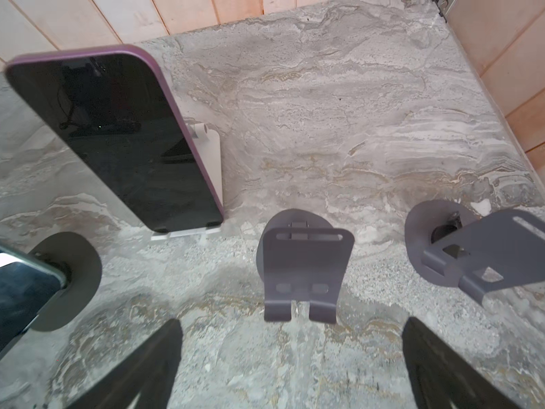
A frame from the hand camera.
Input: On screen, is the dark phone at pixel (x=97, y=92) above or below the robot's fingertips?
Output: above
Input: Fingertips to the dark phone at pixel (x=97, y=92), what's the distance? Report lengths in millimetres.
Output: about 145 mm
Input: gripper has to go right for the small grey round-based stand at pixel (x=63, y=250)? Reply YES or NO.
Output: NO
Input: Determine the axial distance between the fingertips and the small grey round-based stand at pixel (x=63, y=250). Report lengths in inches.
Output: about 5.0 in
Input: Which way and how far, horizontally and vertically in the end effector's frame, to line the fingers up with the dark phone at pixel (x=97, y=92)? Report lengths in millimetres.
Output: left: 98 mm and up: 81 mm
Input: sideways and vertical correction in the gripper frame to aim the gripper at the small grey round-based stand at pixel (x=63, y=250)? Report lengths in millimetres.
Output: left: 229 mm and down: 59 mm
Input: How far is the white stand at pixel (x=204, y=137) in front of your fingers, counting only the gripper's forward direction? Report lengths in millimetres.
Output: about 191 mm
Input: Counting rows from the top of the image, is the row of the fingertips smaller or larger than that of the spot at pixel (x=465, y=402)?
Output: smaller
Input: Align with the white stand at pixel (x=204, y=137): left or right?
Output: left
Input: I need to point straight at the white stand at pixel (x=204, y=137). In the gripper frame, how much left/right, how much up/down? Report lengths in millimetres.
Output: left: 92 mm and up: 33 mm
